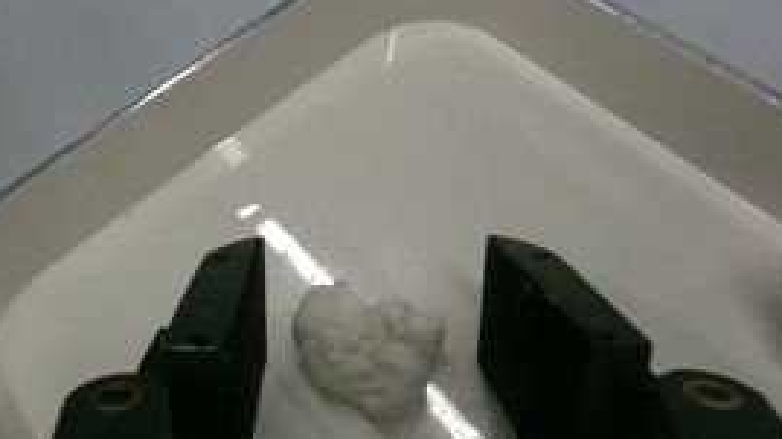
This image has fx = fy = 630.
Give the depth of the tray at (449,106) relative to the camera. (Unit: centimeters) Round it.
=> Estimated at 14 centimeters.
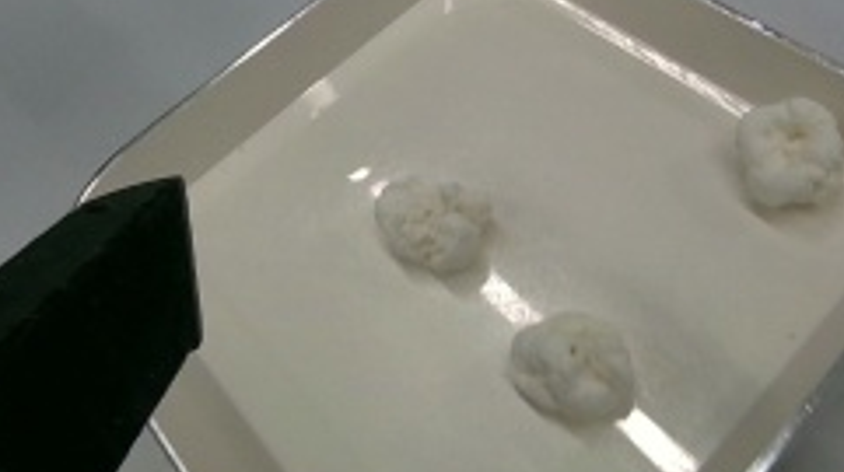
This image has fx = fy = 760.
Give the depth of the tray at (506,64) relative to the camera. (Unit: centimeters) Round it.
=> Estimated at 20 centimeters.
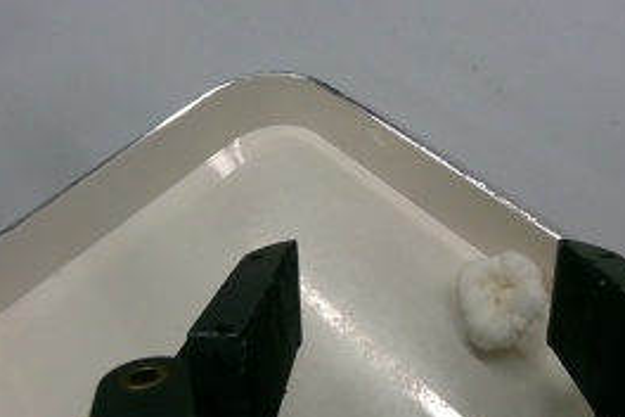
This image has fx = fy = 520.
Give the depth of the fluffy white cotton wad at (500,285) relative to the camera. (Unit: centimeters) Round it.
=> Estimated at 12 centimeters.
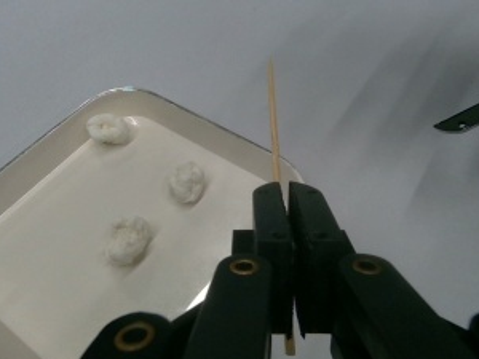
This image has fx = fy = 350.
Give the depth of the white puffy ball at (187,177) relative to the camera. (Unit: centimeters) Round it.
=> Estimated at 19 centimeters.
